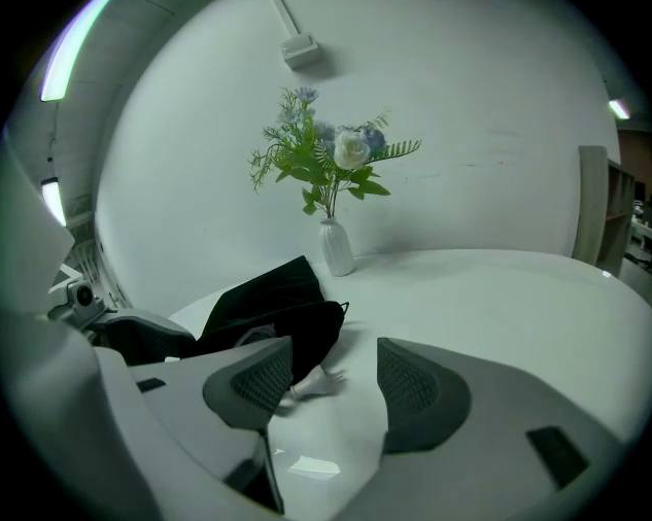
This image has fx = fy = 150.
Prompt: I need the actual distance from the point at column 289, row 206 to the point at column 297, row 220, not the on-screen one. [inches]
Response: 1.7 in

Prompt: Report the depth value at the point at column 289, row 206. [inches]
Response: 15.9 in

Prompt: Which sits further from the lens, the point at column 297, row 220 or the point at column 352, row 324?
Response: the point at column 297, row 220

Prompt: between the point at column 416, row 250 and the point at column 406, row 182 which is further from camera
Response: the point at column 416, row 250

Prompt: distance from camera to the point at column 186, row 223 (inches)?
Response: 19.5 in

Prompt: What's the z-distance of the point at column 397, row 276 from the camera (inches)?
Response: 11.0 in

Prompt: Estimate the distance that separates the point at column 352, row 324 and the point at column 416, row 250. [inches]
Response: 11.5 in

Prompt: How long would a straight line from the point at column 406, row 182 to the point at column 397, row 276 be (inches)?
Response: 9.0 in

